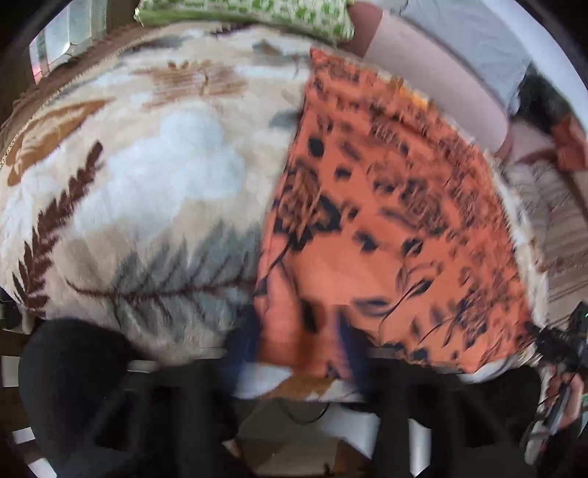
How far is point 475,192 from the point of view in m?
0.238

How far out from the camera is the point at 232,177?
0.122 metres

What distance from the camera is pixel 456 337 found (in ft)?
0.459

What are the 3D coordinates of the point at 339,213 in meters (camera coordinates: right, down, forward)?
(0.029, -0.025, 0.138)

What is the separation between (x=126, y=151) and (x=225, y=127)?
0.070 m

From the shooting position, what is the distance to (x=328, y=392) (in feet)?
0.363

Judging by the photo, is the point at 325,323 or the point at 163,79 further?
the point at 163,79

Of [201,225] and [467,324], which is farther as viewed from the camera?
[467,324]

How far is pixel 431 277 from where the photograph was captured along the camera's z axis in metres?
0.147

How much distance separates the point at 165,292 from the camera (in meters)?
0.098

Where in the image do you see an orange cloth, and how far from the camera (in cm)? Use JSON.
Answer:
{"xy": [386, 228], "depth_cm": 14.7}

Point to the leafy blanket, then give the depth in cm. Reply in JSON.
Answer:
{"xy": [146, 191], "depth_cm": 10.2}

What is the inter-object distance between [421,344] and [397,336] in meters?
0.026

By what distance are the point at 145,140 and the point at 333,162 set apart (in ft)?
0.435

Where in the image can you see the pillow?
(250, 11)

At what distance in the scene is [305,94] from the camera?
0.647ft

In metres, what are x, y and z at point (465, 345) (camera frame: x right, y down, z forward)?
(0.150, 0.080, 0.141)

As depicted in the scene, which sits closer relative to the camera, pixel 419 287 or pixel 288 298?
pixel 288 298

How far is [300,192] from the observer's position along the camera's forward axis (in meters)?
0.133

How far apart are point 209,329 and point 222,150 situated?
104 millimetres
